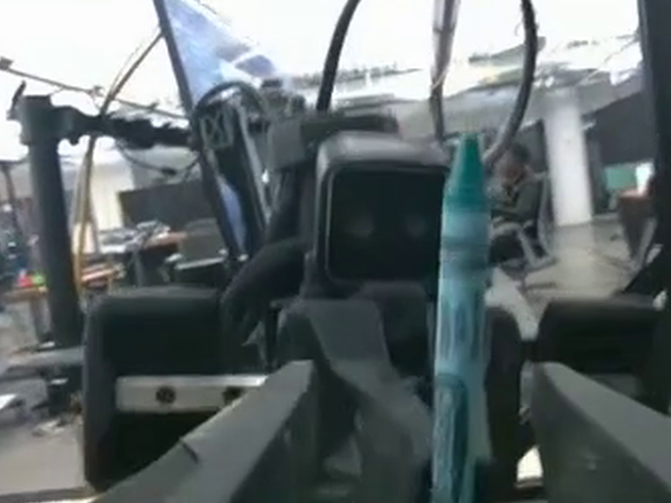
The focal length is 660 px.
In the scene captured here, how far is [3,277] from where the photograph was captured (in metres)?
4.070

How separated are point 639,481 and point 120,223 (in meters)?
5.719

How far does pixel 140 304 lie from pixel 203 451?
0.139 m

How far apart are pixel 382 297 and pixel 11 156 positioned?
5584mm

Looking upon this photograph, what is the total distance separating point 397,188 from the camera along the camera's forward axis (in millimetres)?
220

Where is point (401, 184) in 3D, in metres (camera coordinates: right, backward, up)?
(0.022, -0.220, 0.022)

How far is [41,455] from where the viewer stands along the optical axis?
3.440 m

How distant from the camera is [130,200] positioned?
18.292 ft

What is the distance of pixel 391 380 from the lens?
0.169 meters

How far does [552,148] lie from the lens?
4867 millimetres

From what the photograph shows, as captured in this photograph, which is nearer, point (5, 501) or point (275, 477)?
point (275, 477)

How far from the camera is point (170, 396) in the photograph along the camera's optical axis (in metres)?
0.204

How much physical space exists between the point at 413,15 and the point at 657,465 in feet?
16.439

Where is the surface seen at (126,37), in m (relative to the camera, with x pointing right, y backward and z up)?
(-1.406, -4.535, 1.440)

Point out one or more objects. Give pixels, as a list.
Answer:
- crayon (453, 312)

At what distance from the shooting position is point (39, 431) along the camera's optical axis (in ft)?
12.547

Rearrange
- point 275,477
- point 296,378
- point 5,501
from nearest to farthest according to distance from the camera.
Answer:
point 275,477
point 296,378
point 5,501

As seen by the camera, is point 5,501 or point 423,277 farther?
point 5,501
